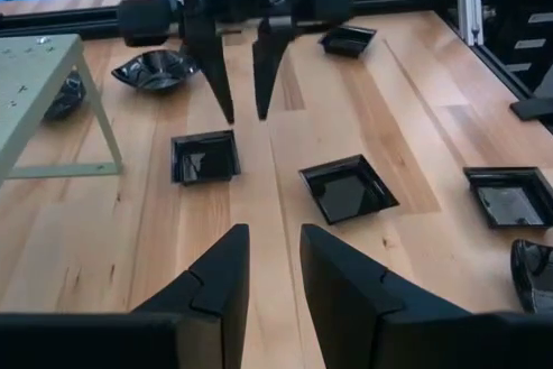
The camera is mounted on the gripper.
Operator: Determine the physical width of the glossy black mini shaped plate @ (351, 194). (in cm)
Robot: 6.0 centimeters.
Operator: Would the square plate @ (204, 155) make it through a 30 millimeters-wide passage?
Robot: No.
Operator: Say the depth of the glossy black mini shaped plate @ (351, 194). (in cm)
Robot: 30.9 centimeters.
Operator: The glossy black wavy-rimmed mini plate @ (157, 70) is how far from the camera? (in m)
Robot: 0.445 meters.
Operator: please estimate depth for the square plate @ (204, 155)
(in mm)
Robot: 352 millimeters.
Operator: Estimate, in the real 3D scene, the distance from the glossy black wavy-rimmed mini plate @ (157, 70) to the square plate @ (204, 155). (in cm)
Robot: 16.0 centimeters.
